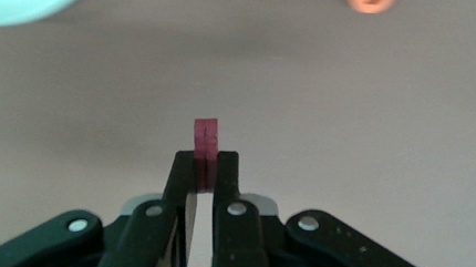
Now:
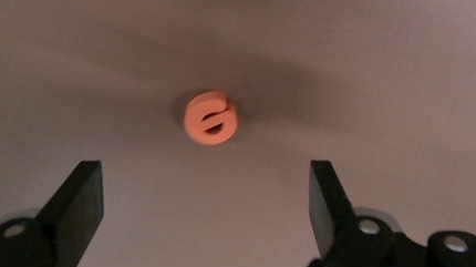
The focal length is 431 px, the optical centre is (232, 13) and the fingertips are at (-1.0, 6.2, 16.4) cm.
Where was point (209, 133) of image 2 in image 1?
[371, 4]
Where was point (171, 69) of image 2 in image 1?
out of view
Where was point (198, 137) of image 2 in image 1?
[363, 9]
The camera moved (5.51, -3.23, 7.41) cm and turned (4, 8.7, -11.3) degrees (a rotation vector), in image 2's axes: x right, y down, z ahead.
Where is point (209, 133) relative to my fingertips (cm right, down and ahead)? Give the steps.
Same point in image 1: (371, 4)
Lens distortion: small
Without the rotation = (371, 4) rotated by (-4, -8.7, 11.3) degrees = (298, 54)
Parallax in x = 298 - 209 = 89 px
Pixels from centre = 298 - 232 = 66 px
Depth = (focal length · move right - pixels from centre · move ahead) / parallax = (431 · 5.51 - 66 · 7.41) / 89 = (2374.81 - 489.06) / 89 = 1885.75 / 89 = 21.2 cm
Right of the camera = (x - centre x) · depth / focal length = (209 - 232) · 21.2 / 431 = -1.1 cm
Down from the camera = (y - centre y) · depth / focal length = (133 - 13) · 21.2 / 431 = 5.9 cm
From the fingertips = (right, down, depth) - fingertips = (-1.1, 5.9, 21.2) - (-1.0, 6.2, 16.4) = (-0.1, -0.3, 4.8) cm
Between the fingers? no
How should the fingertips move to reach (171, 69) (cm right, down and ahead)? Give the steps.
Same point in image 1: out of view, so can't triangulate
Depth ≈ 20.5 cm
Right of the camera = (x - centre x) · depth / focal length = (171 - 232) · 20.5 / 431 = -2.9 cm
Down from the camera = (y - centre y) · depth / focal length = (69 - 13) · 20.5 / 431 = 2.7 cm
From the fingertips = (right, down, depth) - fingertips = (-2.9, 2.7, 20.5) - (-1.0, 6.2, 16.4) = (-1.9, -3.5, 4.1) cm
Between the fingers? no
